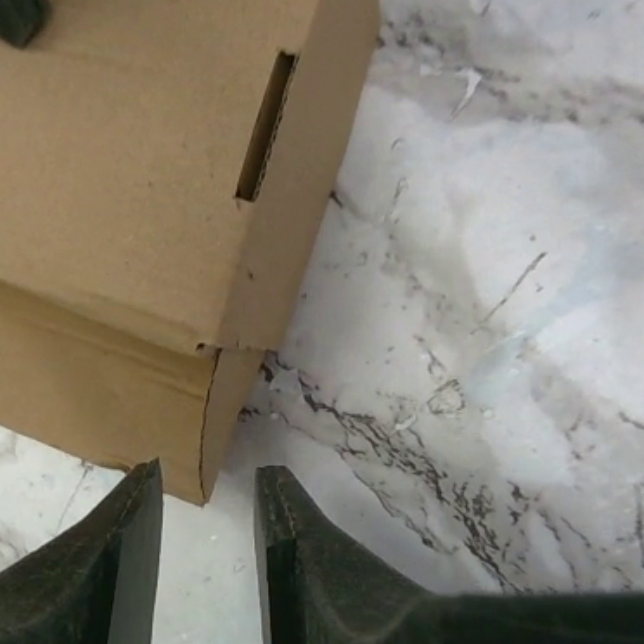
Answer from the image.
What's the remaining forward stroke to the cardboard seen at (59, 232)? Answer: 41mm.
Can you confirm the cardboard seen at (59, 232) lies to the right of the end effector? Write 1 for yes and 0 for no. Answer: 0
